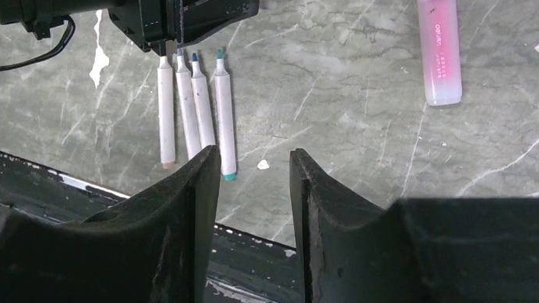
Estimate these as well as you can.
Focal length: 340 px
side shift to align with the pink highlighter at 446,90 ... 12.8 centimeters to the right.
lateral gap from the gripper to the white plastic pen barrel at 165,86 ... 8.3 centimeters to the left.
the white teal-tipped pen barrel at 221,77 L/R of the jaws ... Left.
